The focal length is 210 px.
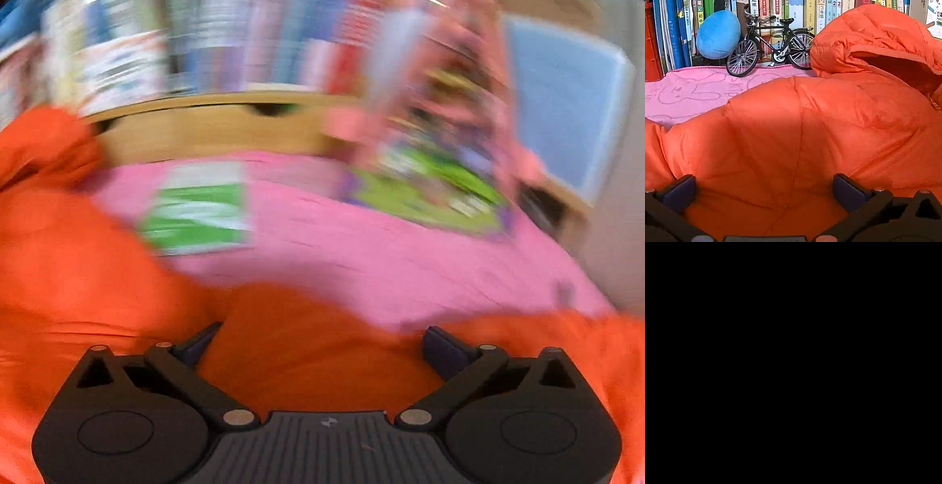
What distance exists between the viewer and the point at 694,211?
0.108m

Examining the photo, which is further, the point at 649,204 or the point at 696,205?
the point at 696,205

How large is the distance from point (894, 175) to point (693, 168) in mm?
132

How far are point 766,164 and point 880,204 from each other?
0.246ft

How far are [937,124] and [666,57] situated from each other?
37.9cm

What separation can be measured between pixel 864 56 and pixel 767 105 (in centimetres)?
13.8

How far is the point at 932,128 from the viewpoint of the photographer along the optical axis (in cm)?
15.6

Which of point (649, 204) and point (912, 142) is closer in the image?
point (649, 204)

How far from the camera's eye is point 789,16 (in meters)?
0.332

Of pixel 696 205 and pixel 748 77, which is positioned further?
pixel 748 77

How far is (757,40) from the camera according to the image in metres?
0.303

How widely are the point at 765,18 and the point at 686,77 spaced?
0.159 m

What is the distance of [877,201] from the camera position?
0.272 ft

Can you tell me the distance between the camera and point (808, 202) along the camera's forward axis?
123 mm

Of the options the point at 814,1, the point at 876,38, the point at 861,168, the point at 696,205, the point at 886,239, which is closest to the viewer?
the point at 886,239

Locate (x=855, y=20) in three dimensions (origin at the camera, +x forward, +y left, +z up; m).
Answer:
(0.252, -0.086, 0.133)

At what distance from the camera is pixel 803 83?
0.156 m

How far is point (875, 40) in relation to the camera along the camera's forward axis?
221 millimetres

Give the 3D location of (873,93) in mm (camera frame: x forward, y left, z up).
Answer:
(164, -66, 23)

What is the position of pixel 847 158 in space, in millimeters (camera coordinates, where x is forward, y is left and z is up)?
(135, -36, -24)

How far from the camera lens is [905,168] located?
0.128 metres

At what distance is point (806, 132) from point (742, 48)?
0.212 meters

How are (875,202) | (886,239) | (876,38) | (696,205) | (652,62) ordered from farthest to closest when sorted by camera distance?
(652,62), (876,38), (696,205), (875,202), (886,239)
